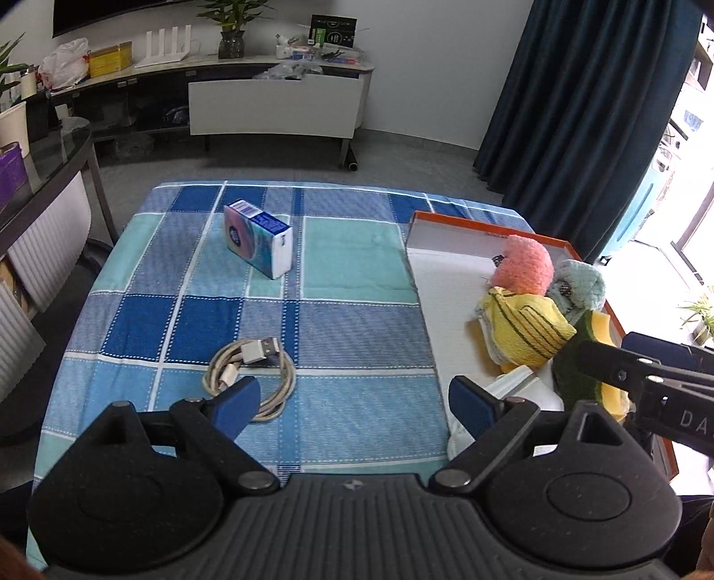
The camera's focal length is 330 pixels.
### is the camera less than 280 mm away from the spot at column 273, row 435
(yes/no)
Yes

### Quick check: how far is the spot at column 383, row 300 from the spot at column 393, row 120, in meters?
1.514

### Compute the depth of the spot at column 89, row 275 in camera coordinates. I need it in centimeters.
70.7

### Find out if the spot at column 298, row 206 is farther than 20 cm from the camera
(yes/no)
Yes

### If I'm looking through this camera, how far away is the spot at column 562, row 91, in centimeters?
89.3

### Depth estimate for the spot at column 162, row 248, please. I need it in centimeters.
31.1

